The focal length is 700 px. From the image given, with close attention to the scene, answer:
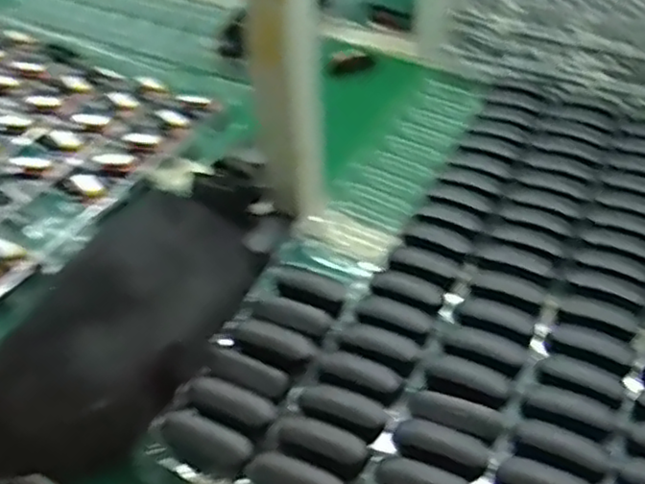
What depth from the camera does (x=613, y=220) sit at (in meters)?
0.637

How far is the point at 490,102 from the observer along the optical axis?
79.3 centimetres

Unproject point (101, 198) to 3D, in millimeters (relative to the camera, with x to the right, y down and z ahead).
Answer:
(-212, -41, 698)

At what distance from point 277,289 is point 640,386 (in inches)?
11.43

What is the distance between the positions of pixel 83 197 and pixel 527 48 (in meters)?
0.508

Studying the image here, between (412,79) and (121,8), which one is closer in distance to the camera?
(412,79)

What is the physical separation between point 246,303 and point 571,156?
373 millimetres

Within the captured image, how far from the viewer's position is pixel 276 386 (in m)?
0.508

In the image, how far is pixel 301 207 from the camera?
26.33 inches

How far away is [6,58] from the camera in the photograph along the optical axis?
90.9 cm

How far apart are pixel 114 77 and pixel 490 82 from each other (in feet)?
1.460

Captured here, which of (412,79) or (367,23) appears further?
(367,23)

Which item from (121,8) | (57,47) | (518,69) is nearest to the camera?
(518,69)

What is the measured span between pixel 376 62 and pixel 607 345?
0.510m

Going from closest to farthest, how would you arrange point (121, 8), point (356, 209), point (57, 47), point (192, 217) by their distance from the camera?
point (192, 217) → point (356, 209) → point (57, 47) → point (121, 8)

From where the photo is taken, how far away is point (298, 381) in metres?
0.512

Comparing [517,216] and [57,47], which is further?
[57,47]

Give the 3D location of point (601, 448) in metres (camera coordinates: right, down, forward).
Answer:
(0.191, 0.141, 0.462)

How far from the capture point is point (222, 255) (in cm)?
59.7

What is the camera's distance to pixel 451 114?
0.797 meters

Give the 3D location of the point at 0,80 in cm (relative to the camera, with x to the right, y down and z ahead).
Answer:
(-37.4, -18.7, 86.0)

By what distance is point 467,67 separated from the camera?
859 mm

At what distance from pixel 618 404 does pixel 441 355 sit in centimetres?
13.2
